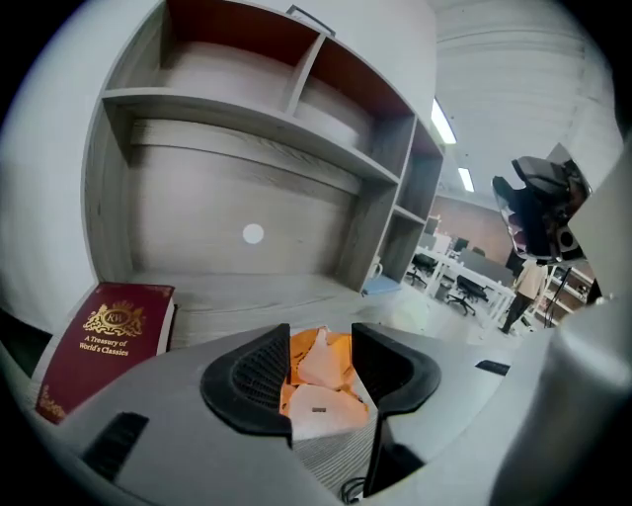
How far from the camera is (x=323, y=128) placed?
0.319 m

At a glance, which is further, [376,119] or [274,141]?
[376,119]

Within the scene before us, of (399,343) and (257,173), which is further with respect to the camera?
(257,173)

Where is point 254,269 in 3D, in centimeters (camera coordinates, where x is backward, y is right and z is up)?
(-38.3, -17.6, -4.6)

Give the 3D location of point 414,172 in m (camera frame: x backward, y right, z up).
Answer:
(-0.527, 0.400, 0.339)

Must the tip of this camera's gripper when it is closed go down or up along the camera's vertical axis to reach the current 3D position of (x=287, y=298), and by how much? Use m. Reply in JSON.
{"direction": "down", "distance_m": 0.054}

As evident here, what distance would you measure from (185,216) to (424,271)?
146.61 inches

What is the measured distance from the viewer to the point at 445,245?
1970 mm

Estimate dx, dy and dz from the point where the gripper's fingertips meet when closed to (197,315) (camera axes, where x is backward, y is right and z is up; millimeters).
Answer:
(-95, -218, -56)

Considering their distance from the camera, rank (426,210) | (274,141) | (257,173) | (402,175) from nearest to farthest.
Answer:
(274,141), (257,173), (402,175), (426,210)

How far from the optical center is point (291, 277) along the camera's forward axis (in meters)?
0.431

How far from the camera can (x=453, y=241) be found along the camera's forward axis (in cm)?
195.0

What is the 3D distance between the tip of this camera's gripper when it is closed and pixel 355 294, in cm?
35.0

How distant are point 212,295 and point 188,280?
8.1cm

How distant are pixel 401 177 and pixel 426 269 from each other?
3.034 meters

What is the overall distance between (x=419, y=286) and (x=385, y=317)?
9.802 feet

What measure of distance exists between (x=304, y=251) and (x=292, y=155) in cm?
25.9

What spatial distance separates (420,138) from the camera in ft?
1.237

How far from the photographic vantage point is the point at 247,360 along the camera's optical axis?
5.4cm

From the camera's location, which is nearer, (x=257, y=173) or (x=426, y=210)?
(x=257, y=173)

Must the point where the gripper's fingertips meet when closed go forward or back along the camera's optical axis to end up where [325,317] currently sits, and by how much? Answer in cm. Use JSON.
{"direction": "forward", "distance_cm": 19.4}

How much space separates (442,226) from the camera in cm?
396.0

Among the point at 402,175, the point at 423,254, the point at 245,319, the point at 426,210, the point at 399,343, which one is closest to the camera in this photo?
the point at 399,343

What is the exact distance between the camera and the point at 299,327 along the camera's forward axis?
0.857ft

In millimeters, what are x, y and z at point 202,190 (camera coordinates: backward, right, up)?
(-253, -244, 130)

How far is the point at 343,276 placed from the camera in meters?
0.508

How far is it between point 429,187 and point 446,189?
525.7 centimetres
